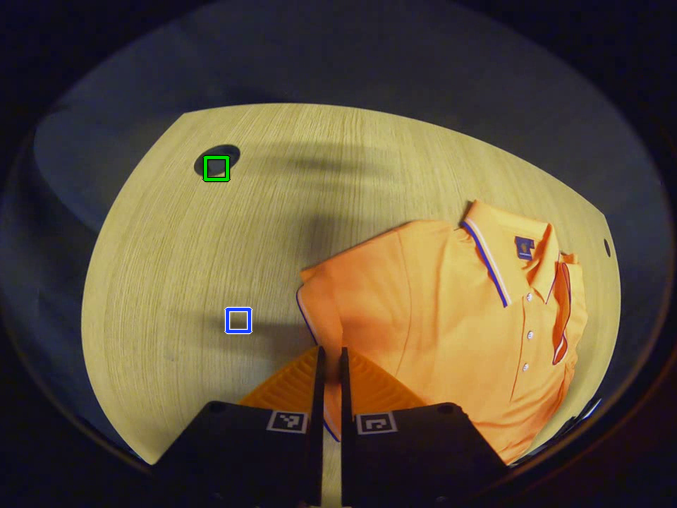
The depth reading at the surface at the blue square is 15.6cm.
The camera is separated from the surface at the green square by 20.8cm.
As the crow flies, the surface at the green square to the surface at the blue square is 18.3cm.
